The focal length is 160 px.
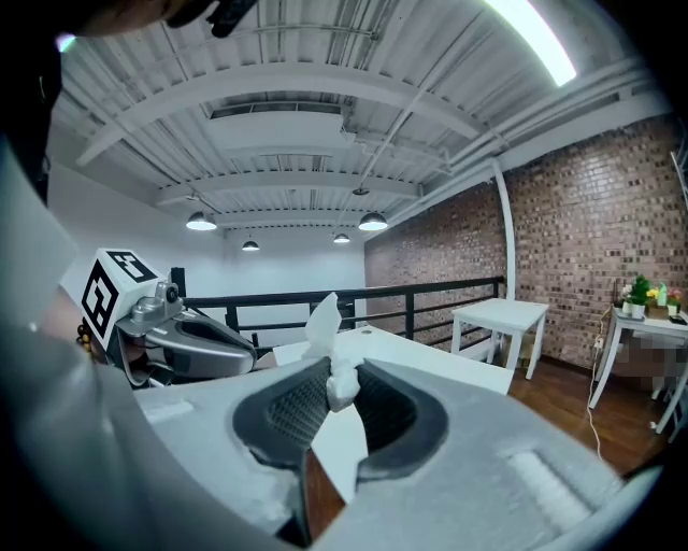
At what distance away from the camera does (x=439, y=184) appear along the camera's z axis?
100.14 inches

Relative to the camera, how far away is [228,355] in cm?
12.2

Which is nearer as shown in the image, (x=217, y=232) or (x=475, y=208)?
(x=475, y=208)

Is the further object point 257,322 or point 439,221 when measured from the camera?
point 257,322

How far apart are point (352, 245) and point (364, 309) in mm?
2380

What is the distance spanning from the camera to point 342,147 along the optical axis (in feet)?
5.39

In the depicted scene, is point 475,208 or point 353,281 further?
point 353,281

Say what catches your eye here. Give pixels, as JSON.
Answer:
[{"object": "tissue", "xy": [326, 323]}]

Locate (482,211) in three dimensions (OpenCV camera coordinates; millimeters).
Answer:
(1961, -946, 1850)

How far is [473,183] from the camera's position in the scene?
1854 mm

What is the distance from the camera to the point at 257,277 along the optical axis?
489.8 centimetres

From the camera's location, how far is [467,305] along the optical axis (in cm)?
211.2

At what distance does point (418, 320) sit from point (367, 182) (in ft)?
9.85

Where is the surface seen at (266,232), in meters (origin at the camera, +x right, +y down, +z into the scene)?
(-2.598, -1.442, 4.919)

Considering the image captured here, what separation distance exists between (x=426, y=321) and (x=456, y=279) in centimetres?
115.8

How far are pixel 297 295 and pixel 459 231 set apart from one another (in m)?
2.64

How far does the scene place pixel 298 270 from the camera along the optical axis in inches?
205.93

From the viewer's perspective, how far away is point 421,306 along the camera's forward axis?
3287mm
